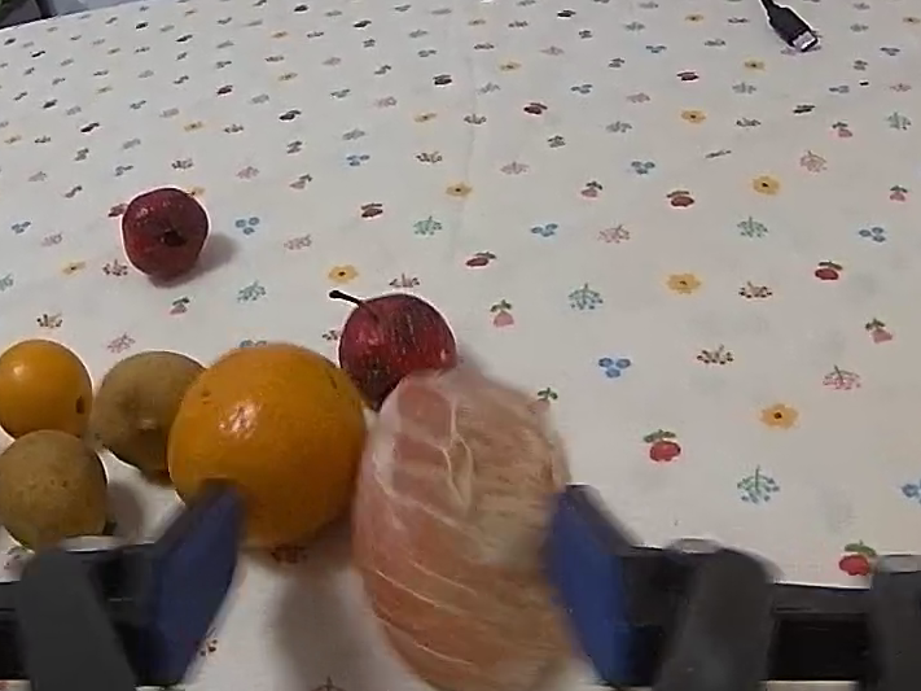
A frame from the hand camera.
Query: Is it wrong to say the peeled pomelo segment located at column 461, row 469 isn't to the right of the red fruit located at column 159, row 224? Answer in JSON.
Result: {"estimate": "yes"}
Query: To slide the peeled pomelo segment horizontally in the image until it touches the large orange located at column 275, row 423, which way does the peeled pomelo segment move, left or right? Answer in JSON.
Result: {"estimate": "left"}
Query: Suppose scene points in front of the lens get negative z values. Which object's z is the minimum of the two, the red fruit located at column 159, row 224 or the large orange located at column 275, row 423? Answer in JSON.
Result: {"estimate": "the red fruit"}
